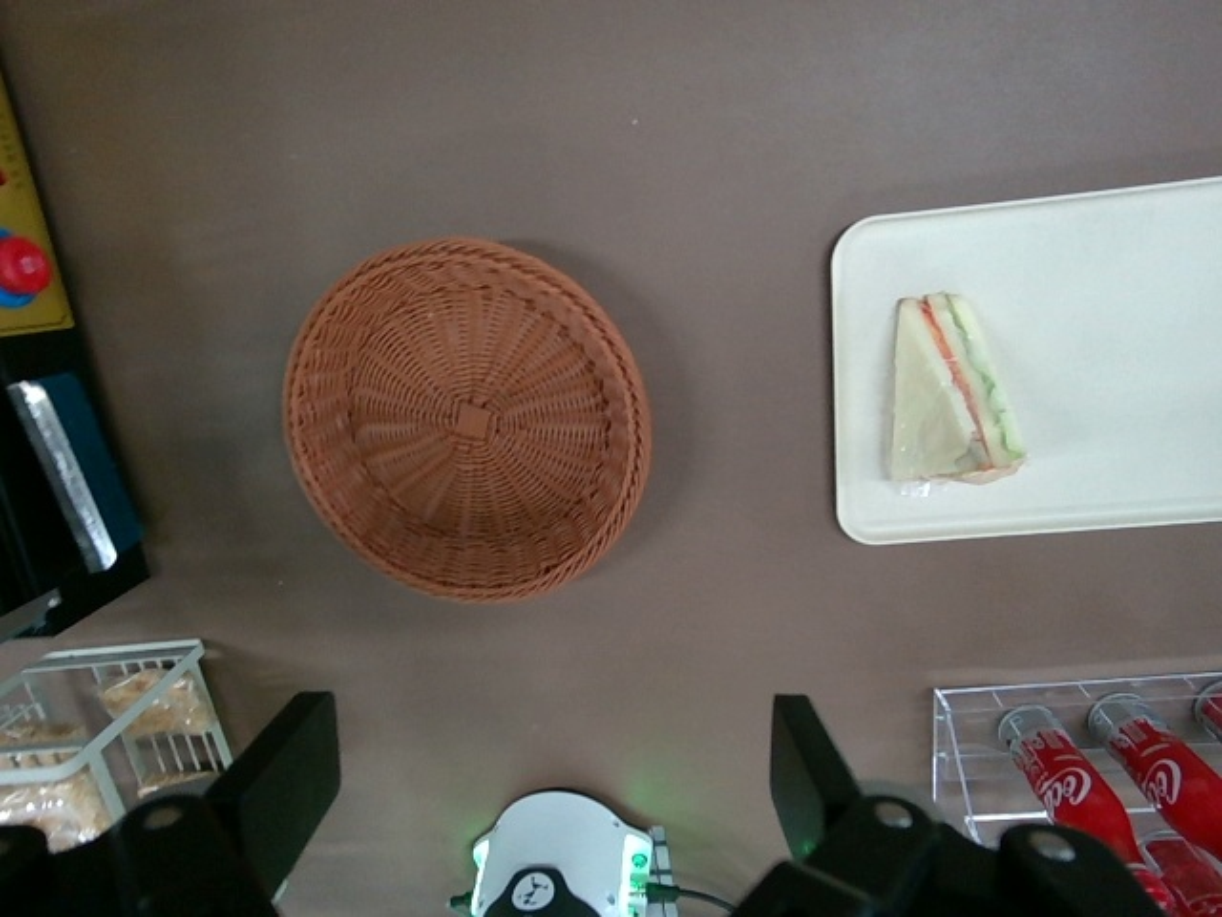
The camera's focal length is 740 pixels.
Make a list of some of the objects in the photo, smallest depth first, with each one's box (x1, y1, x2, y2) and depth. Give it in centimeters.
- white rectangular tray: [832, 178, 1222, 544], 56.0 cm
- wrapped sandwich: [890, 292, 1025, 483], 56.4 cm
- red soda bottle: [1088, 693, 1222, 858], 56.6 cm
- red soda bottle: [999, 705, 1180, 917], 57.1 cm
- round wicker basket: [284, 239, 651, 602], 61.5 cm
- clear plastic bin: [932, 672, 1222, 846], 69.9 cm
- packaged bread: [101, 669, 216, 737], 70.6 cm
- clear plastic bin: [0, 640, 231, 850], 73.6 cm
- packaged bread: [137, 770, 218, 799], 76.1 cm

